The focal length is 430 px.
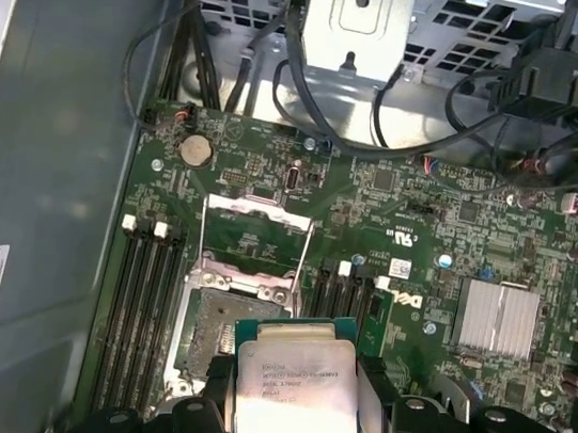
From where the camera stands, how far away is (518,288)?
274 millimetres

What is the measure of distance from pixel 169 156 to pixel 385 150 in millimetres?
139

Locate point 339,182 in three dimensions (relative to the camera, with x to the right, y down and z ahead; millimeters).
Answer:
(32, -22, 277)

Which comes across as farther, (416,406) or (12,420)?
(12,420)

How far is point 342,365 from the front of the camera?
0.155m

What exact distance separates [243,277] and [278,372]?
0.375 feet

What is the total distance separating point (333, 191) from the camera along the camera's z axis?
0.908 feet

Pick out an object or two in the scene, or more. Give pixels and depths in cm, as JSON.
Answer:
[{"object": "thin silver cpu cover", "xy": [256, 206], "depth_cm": 27.4}, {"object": "grey metal drive cage", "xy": [360, 2], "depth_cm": 20.0}]

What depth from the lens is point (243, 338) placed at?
0.508 feet

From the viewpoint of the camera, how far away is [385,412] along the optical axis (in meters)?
0.115

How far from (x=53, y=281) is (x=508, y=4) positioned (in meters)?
0.266

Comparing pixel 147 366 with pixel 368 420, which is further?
pixel 147 366

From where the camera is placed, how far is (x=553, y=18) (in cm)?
20.9

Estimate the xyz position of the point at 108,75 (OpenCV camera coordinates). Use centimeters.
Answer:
(-9.6, -7.5, 21.9)

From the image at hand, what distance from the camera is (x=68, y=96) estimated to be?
0.184 meters

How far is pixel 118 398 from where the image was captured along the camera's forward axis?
10.49 inches

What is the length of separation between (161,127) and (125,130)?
2.2cm

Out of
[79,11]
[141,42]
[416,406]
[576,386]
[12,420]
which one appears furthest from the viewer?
[576,386]
